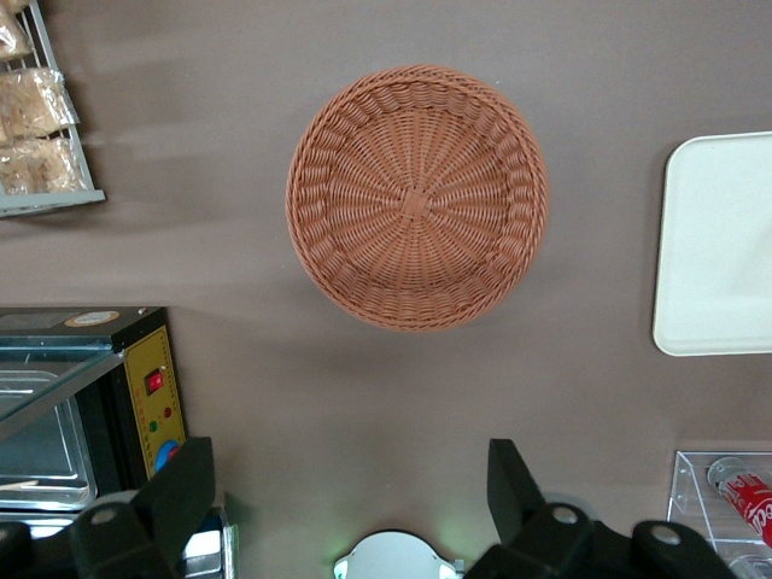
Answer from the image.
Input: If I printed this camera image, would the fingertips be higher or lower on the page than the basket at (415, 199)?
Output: Lower
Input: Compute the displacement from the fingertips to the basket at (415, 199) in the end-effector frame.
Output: Right: 4.6 cm, then up: 10.0 cm, then forward: 42.0 cm
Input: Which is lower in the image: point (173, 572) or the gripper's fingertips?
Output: Point (173, 572)
